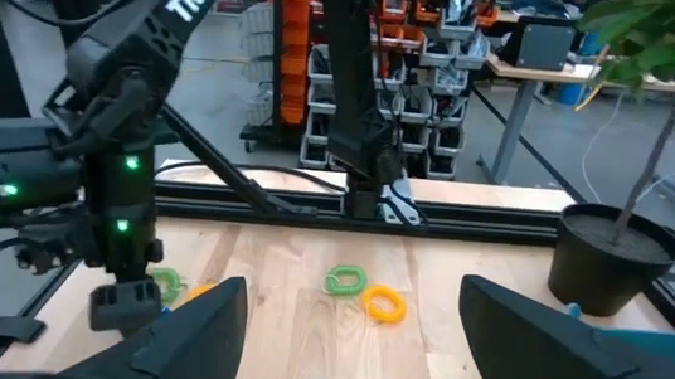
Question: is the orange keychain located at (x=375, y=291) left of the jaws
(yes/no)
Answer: No.

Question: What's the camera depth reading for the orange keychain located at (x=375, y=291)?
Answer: 0.489 m.

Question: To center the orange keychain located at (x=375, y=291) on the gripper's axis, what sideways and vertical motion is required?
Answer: Right 0.066 m, then down 0.193 m.

